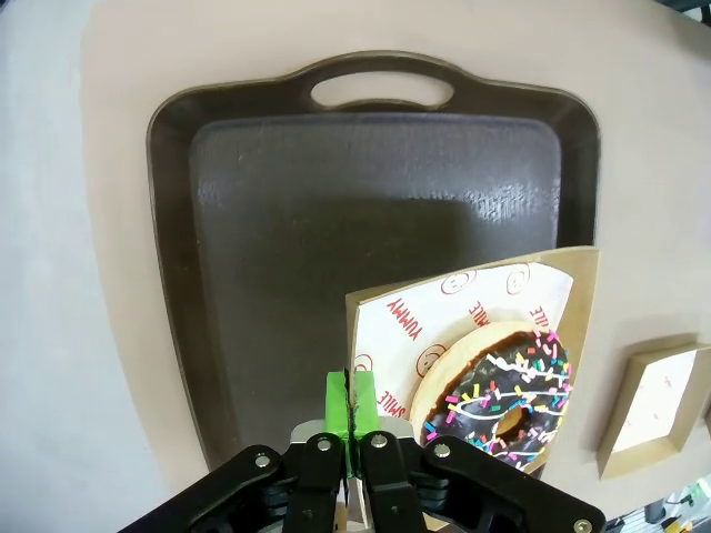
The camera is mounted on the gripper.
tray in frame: Yes.
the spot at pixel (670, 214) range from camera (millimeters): 266
